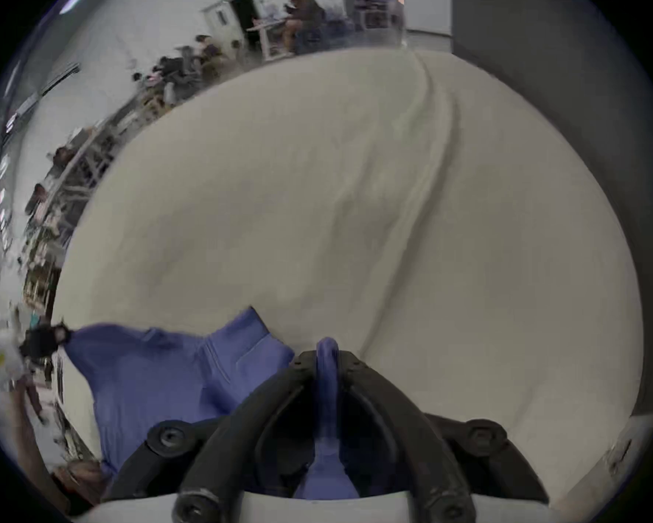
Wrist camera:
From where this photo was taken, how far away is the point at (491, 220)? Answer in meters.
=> 0.197 m
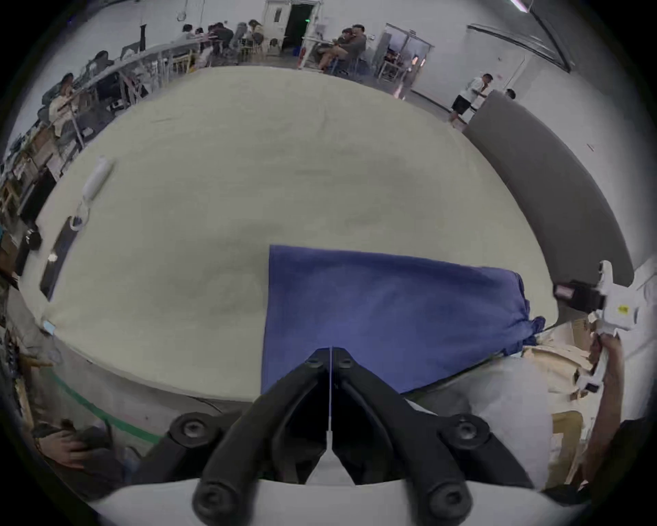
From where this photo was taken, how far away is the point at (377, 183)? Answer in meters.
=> 0.348 m
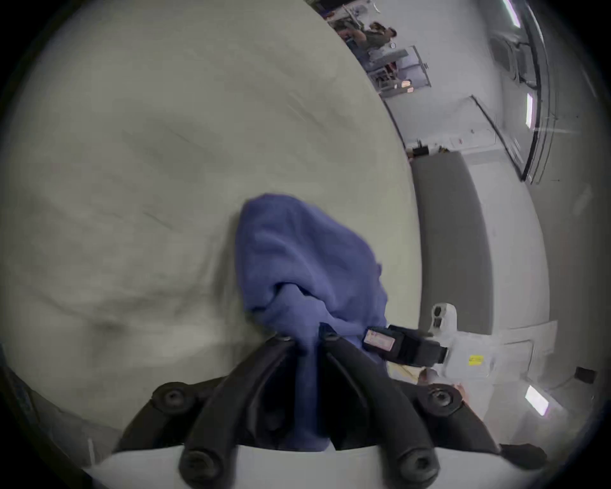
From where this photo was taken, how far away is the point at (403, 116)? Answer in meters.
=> 5.454 m
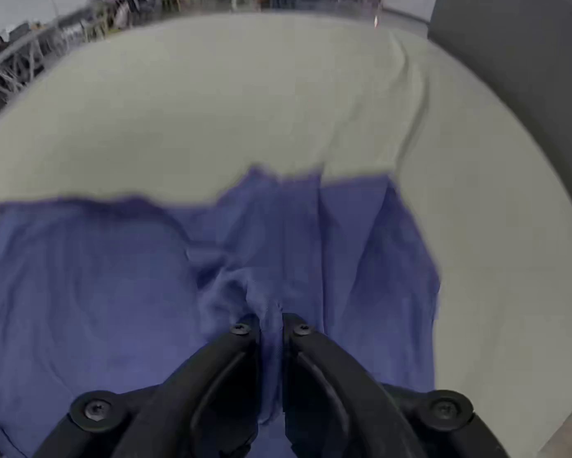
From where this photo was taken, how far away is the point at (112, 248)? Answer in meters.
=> 0.207 m
